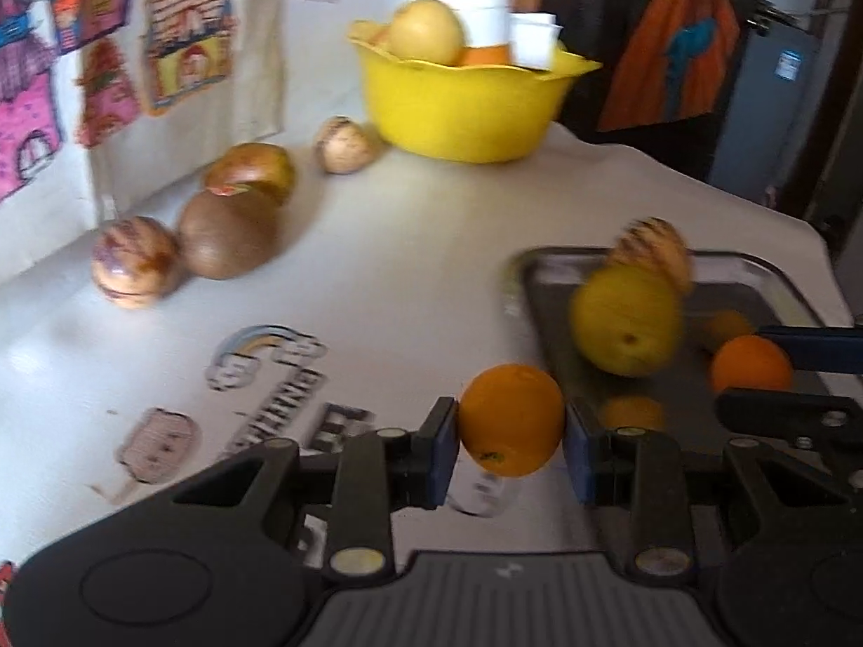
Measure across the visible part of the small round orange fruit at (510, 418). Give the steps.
Physical span ≈ 3.2 cm
Endpoints: (510, 364), (510, 476)
Span in pixels = 476 − 364 = 112 px
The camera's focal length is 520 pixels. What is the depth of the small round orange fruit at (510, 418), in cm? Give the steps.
Depth = focal length × physical span / span in pixels = 520 × 3.2 / 112 = 14.9 cm
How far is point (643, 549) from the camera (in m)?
0.063
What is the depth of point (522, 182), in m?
0.433
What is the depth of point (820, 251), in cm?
44.9
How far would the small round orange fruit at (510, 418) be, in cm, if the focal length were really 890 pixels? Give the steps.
Depth = focal length × physical span / span in pixels = 890 × 3.2 / 112 = 25.4 cm
